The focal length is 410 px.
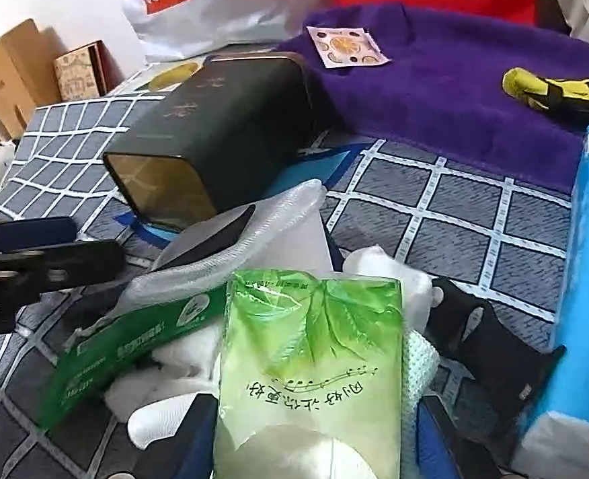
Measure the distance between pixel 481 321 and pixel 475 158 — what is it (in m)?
0.121

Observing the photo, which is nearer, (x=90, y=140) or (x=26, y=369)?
(x=26, y=369)

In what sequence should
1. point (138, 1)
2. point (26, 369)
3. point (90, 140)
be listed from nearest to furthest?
point (26, 369) < point (90, 140) < point (138, 1)

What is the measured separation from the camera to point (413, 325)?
131 millimetres

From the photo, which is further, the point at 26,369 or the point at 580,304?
the point at 26,369

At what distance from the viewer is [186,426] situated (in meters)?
0.091

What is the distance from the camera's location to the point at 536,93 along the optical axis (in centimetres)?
23.5

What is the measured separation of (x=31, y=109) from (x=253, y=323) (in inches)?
38.90

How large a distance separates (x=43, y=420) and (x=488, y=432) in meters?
0.201

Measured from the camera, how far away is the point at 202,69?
0.881 feet

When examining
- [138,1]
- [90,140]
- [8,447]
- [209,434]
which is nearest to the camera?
[209,434]

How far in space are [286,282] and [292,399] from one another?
35mm

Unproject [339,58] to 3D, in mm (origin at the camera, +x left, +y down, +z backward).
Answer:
(-38, -161, -341)

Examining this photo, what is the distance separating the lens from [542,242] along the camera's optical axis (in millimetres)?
185

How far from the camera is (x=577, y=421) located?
0.079 metres

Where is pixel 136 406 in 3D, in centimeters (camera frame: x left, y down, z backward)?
(6.5, 6.5, -14.8)

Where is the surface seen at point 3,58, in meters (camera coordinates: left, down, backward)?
(0.656, -0.435, -0.703)

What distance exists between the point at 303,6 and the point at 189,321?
0.425m

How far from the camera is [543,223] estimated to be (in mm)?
193

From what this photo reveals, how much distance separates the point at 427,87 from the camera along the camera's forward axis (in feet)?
0.984

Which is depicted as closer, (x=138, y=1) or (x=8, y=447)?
(x=8, y=447)

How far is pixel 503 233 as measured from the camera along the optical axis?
0.636ft

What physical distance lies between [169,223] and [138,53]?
0.661 m
